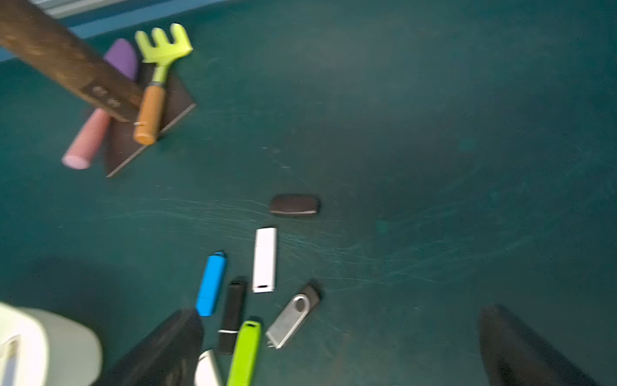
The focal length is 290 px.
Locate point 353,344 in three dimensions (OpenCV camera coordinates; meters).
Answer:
(0.041, 0.121, 0.267)

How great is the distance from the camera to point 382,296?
27.4 centimetres

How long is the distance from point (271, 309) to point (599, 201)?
31.6 centimetres

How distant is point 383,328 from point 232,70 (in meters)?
0.375

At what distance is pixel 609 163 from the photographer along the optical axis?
253 millimetres

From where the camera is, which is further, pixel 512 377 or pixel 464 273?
pixel 464 273

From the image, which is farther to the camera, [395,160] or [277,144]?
[277,144]

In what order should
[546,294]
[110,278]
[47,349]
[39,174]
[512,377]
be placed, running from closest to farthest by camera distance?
[512,377], [546,294], [47,349], [110,278], [39,174]

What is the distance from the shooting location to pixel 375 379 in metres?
0.254

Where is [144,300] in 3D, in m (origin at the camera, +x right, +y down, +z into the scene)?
(-0.172, 0.104, 0.341)

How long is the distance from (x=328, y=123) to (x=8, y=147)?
0.520 meters

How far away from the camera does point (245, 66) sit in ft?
1.420

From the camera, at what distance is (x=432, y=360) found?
0.808ft

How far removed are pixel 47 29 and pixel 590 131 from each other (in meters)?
0.567

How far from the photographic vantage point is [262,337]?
0.962 feet

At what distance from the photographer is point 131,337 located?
0.330 m

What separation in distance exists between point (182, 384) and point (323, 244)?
8.58 inches

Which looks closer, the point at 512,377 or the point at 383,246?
the point at 512,377

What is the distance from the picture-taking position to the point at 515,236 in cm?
25.7

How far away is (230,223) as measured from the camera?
34.6 centimetres

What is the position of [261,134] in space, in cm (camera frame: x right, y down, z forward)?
(-5.9, -7.2, 37.9)

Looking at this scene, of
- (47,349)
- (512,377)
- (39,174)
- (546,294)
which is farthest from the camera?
(39,174)

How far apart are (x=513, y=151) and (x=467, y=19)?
0.187 meters
